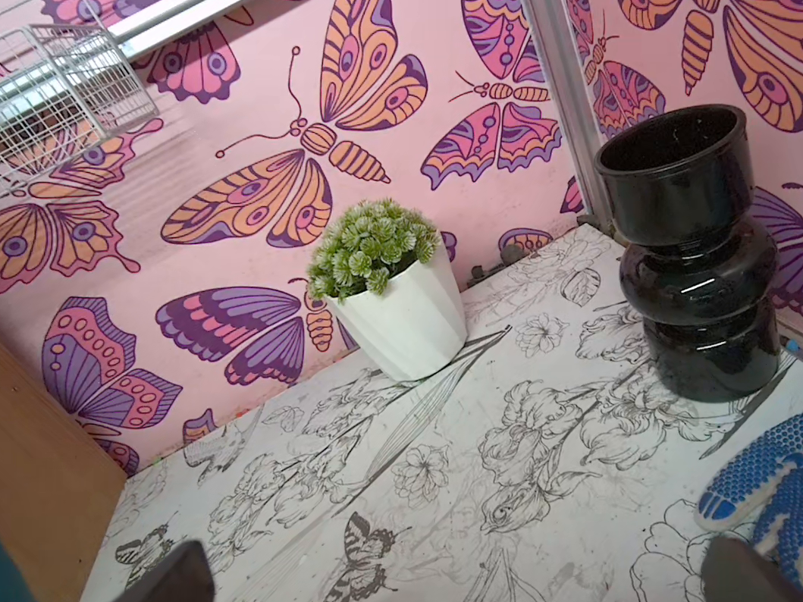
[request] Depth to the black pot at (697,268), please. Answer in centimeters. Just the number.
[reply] 34
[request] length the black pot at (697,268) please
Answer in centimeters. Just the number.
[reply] 20
